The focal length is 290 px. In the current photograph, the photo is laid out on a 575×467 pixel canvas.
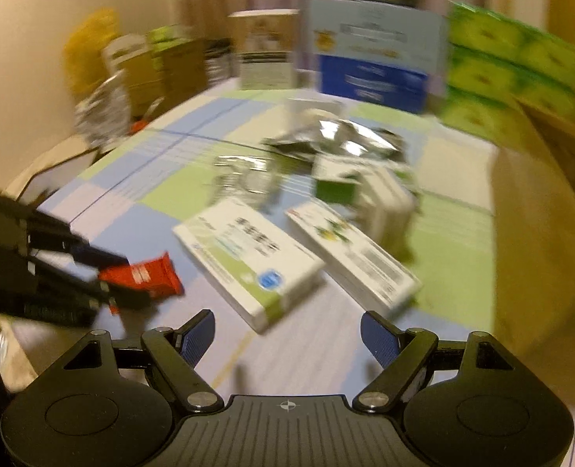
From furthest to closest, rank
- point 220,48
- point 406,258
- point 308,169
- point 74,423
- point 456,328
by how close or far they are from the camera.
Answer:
point 220,48 → point 308,169 → point 406,258 → point 456,328 → point 74,423

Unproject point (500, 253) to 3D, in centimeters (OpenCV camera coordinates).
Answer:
(21.2, 1.8, 23.5)

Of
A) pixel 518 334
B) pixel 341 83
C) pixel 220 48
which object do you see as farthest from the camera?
pixel 220 48

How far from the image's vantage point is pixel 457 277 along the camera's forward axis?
23.6cm

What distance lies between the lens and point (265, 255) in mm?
226

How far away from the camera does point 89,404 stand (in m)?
0.045

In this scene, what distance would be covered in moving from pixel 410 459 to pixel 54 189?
1196 millimetres

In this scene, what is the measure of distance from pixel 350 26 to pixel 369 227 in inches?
17.50

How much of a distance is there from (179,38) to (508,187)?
1563 mm

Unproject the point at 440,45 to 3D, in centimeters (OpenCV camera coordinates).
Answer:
(27.1, -33.9, 38.8)

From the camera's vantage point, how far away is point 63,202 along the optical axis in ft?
1.134

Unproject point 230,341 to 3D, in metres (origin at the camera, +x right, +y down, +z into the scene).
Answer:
(-0.042, 0.079, 0.202)

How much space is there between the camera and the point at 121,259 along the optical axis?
0.741 ft

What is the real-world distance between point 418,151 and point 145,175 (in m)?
0.402

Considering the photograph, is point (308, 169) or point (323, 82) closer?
point (308, 169)

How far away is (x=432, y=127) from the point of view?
468 mm

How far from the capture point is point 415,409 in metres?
0.050

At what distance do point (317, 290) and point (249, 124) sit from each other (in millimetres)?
350

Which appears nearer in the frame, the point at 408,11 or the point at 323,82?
the point at 408,11

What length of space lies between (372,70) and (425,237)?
0.391 metres

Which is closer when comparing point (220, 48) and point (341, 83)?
point (341, 83)

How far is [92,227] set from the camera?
0.300 meters

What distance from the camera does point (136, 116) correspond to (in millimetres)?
1133
